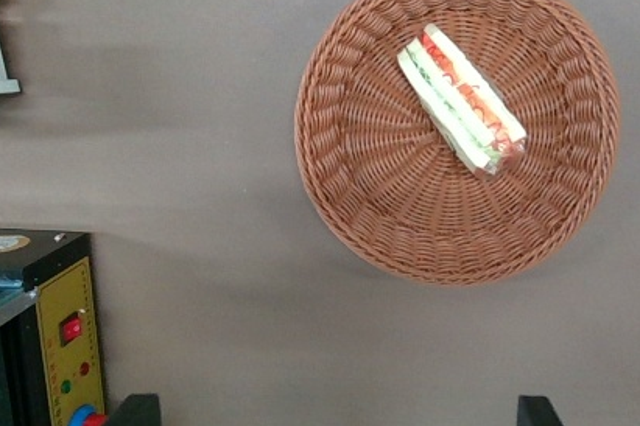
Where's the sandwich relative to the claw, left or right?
right
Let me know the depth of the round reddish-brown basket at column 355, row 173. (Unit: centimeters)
60.2
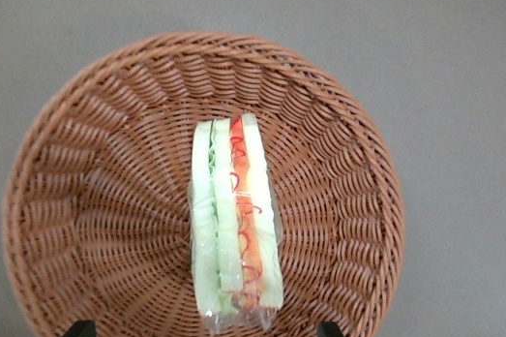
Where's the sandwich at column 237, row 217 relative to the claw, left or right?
right
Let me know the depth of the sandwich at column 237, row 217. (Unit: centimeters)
21.7
